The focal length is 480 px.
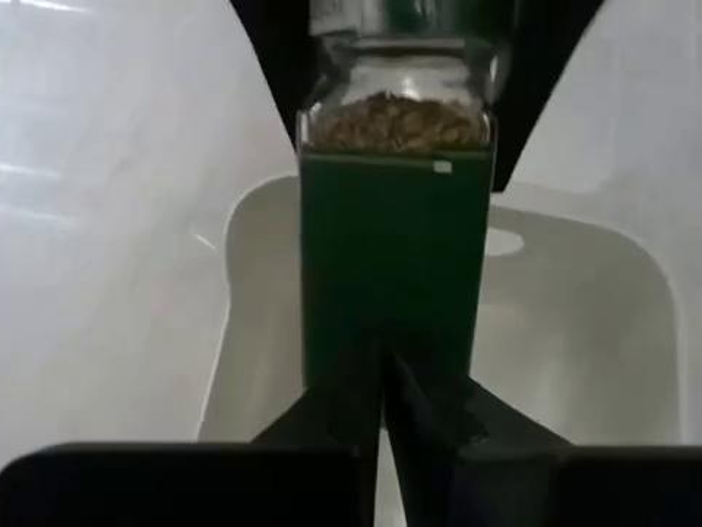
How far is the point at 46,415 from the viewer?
0.673 ft

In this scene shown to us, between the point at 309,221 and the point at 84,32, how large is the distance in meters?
0.256

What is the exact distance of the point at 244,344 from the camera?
21.9 centimetres

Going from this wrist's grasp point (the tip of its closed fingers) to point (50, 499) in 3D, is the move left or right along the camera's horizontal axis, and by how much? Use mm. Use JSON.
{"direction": "left", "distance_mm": 30}

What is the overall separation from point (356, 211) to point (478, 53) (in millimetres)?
42

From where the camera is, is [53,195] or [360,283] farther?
[53,195]

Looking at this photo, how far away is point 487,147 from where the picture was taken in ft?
0.322

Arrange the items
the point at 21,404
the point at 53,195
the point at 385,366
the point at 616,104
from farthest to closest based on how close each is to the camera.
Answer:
the point at 616,104, the point at 53,195, the point at 21,404, the point at 385,366

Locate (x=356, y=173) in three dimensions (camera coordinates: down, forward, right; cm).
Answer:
(-1.9, 10.1, 0.1)

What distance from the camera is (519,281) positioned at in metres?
0.236

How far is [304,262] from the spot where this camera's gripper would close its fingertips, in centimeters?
2.7

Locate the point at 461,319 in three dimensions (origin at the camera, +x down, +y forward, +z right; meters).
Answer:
(0.013, 0.108, 0.025)

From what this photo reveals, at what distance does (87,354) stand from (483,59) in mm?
207

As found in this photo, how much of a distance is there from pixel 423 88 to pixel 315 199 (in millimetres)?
33

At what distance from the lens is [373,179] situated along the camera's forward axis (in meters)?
0.101

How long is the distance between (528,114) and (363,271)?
0.051 metres

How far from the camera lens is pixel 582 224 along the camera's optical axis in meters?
0.248

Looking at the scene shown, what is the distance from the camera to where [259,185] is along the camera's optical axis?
0.243m

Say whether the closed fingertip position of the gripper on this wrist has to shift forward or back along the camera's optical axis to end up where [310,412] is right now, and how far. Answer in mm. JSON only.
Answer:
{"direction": "back", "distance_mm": 45}

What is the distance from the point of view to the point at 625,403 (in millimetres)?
219

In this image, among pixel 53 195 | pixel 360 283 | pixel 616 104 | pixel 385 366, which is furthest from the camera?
pixel 616 104

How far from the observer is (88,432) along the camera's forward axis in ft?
0.668

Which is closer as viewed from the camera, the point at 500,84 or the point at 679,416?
the point at 500,84

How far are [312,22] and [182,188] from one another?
16.1 centimetres

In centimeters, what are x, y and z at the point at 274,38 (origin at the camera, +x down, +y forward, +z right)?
(-5.1, 10.6, -1.7)

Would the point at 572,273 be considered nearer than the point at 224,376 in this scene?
No

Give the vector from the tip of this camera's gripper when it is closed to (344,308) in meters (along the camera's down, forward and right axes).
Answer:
(-0.010, 0.000, -0.009)
